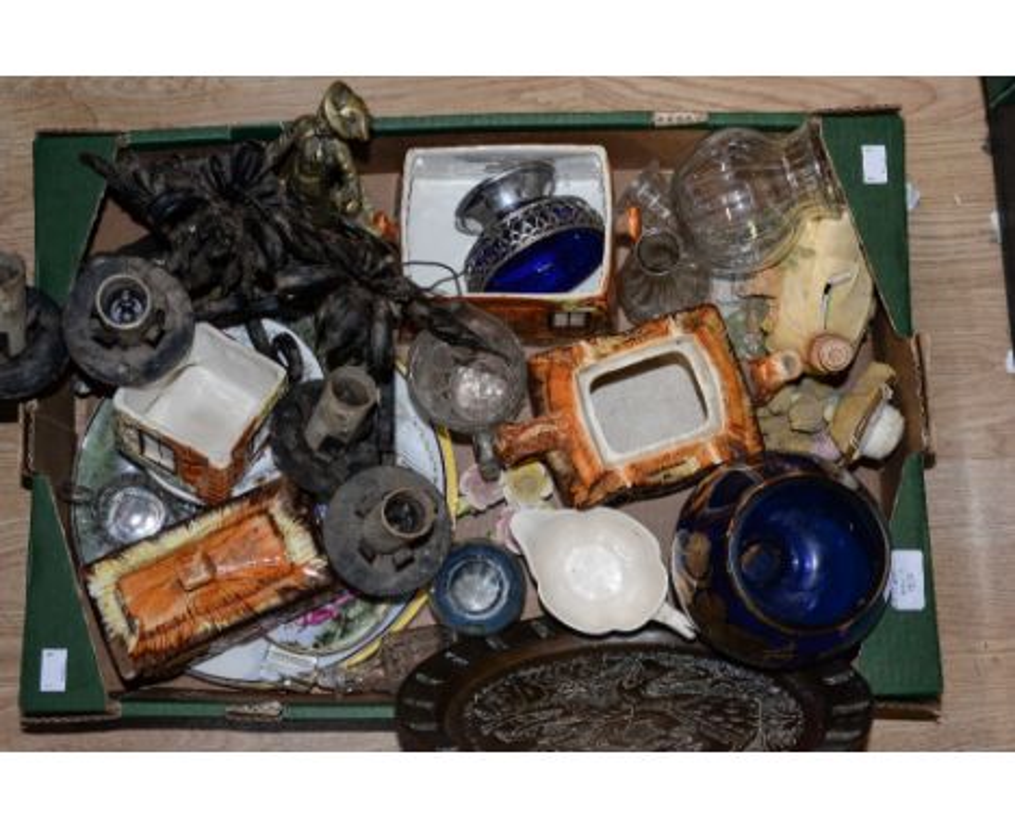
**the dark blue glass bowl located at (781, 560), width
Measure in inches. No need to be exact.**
~5 in.

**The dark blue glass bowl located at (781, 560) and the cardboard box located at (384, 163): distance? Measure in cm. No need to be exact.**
~40 cm.

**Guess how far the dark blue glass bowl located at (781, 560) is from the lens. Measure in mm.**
~1457 mm.

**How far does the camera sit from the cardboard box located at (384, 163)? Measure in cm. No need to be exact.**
~161 cm.

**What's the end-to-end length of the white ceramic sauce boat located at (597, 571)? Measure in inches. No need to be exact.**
~5 in.

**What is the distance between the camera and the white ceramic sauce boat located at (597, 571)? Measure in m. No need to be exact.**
~1.50 m.

